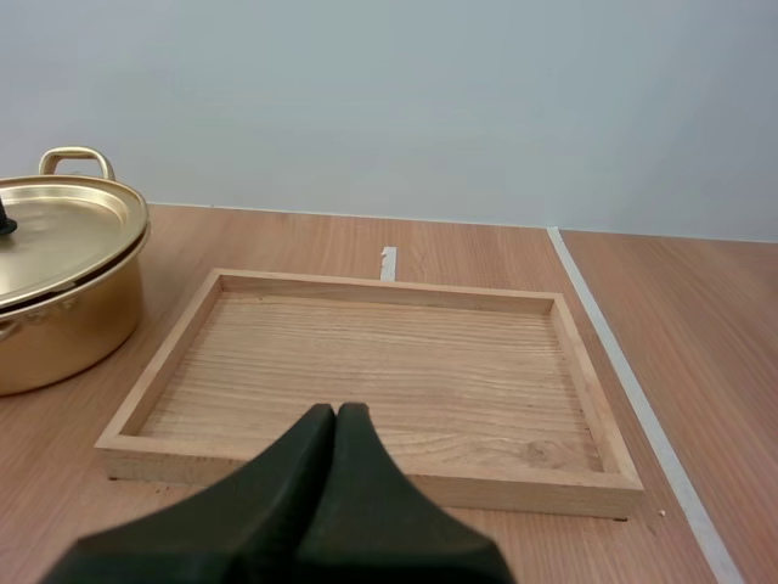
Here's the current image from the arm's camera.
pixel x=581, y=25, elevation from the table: 7 in
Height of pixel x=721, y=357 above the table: 0 in
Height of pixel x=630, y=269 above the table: 0 in
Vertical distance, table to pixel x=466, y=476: 1 in
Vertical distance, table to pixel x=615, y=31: 7 in
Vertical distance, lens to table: 9 in
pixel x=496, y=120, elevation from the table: 4 in
